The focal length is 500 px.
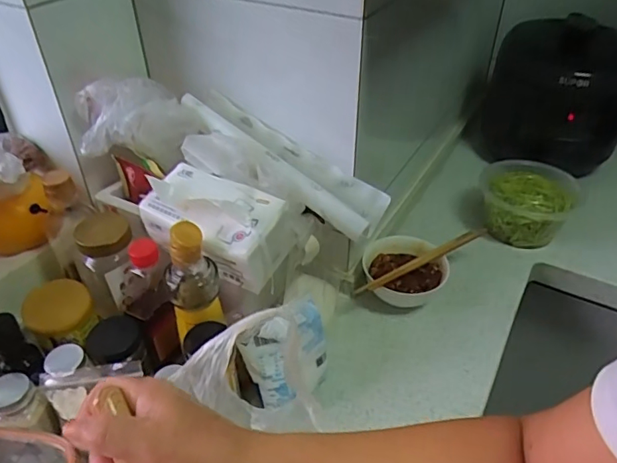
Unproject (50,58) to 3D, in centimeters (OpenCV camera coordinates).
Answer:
(-31.8, -21.3, 61.6)

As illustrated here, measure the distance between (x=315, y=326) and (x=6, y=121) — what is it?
52.8 cm

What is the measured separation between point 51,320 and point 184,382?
0.269 metres

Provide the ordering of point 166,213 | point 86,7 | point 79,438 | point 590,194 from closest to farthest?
1. point 79,438
2. point 166,213
3. point 86,7
4. point 590,194

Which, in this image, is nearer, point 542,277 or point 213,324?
point 213,324

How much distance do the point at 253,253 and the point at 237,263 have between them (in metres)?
0.021

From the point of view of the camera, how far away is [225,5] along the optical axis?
23.75 inches

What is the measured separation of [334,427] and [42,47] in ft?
1.924

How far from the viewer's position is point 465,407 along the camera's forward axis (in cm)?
64.1

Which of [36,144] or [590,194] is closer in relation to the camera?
[36,144]

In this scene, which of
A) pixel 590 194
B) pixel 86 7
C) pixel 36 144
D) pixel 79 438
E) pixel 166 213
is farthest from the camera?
pixel 590 194

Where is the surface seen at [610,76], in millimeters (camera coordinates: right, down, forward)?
(582, -299, 965)

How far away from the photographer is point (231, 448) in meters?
0.304

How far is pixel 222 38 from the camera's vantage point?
64.8cm

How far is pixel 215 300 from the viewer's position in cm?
58.5

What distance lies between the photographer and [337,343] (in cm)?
69.8

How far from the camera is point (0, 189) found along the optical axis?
2.131ft

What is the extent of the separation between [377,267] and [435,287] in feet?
0.298

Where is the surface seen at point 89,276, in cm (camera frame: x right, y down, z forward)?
(-27.2, 5.6, 62.2)

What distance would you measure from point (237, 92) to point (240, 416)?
45.4cm

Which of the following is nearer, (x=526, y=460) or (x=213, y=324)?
(x=526, y=460)

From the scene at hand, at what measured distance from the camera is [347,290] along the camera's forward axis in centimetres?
77.7

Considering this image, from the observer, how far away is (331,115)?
2.298 ft
